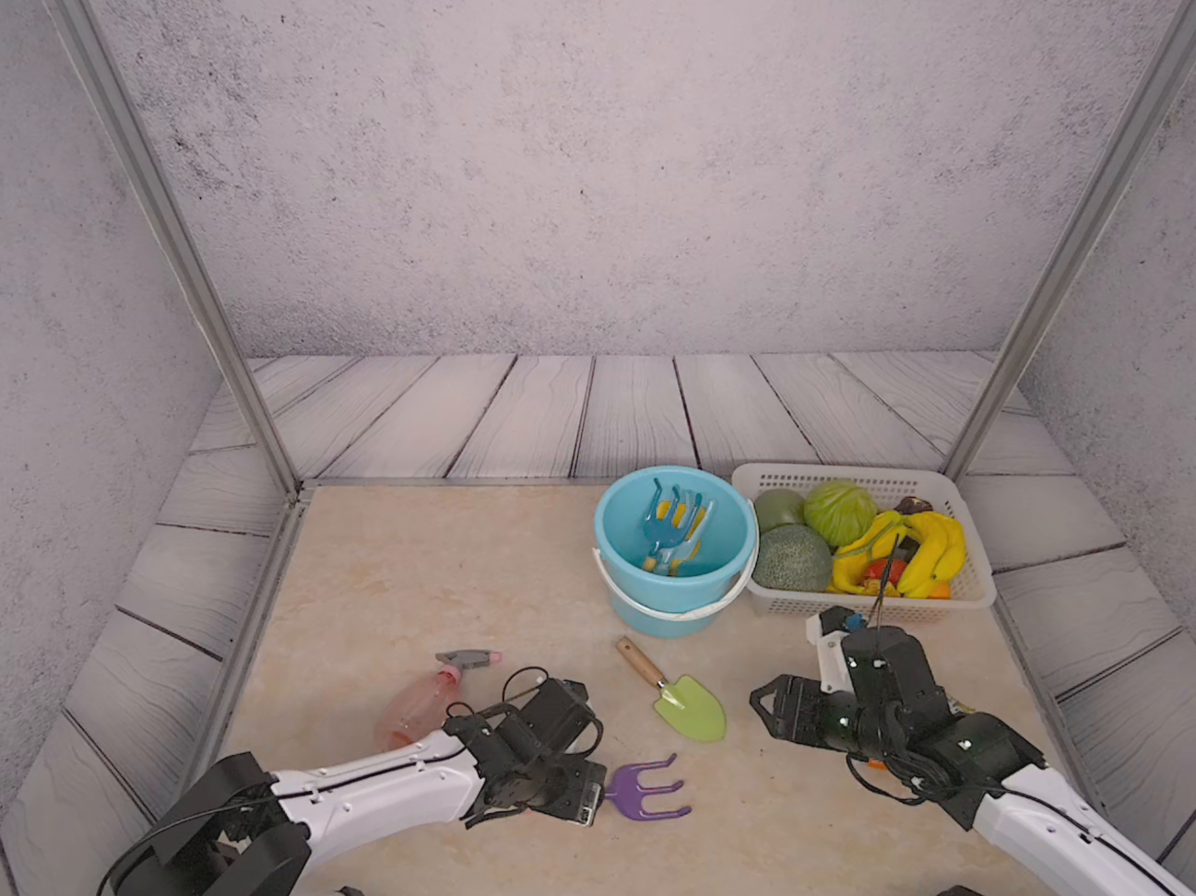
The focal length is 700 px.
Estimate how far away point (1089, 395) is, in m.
0.93
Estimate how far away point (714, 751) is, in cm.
91.4
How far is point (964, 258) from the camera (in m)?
0.96
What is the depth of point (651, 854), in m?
0.83
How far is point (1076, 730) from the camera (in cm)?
96.2
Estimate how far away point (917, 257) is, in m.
0.96
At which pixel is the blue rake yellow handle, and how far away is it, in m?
(677, 514), 1.013 m
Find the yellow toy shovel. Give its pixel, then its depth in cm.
(696, 532), 100.4 cm
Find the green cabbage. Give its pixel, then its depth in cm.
(838, 512), 99.9 cm
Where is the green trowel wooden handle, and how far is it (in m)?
(687, 710), 0.948 m
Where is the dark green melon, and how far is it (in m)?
(789, 558), 0.973 m
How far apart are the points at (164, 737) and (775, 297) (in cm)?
102.6
